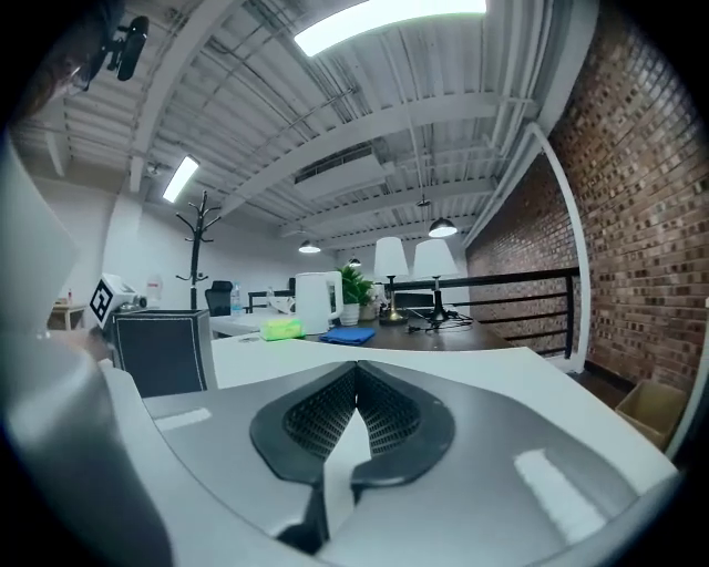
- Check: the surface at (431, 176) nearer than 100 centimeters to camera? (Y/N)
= N
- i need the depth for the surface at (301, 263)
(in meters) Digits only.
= 5.131
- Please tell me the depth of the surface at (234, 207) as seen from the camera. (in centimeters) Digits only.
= 280.1
